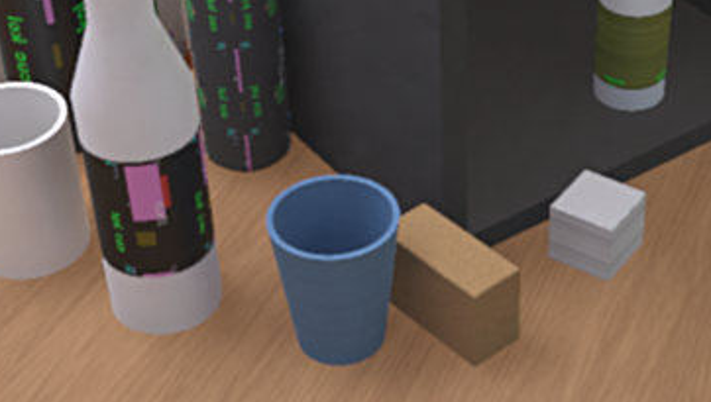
If you stretched a string from the bottle at (633, 16) straight to the mug at (8, 187), how long would it be? ~14.4 inches
Based on this photo, what's the distance between the point at (256, 165) and the can at (238, 53)? Close to 3.2 inches.
Give me the depth of the bottle at (633, 16). 35.8 inches from the camera.
